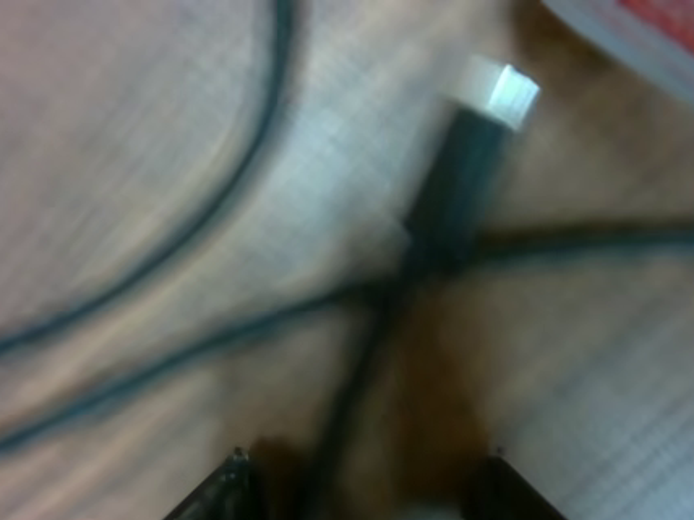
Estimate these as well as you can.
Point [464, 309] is 0.0 centimetres above the table.
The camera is 9.5 centimetres above the table.
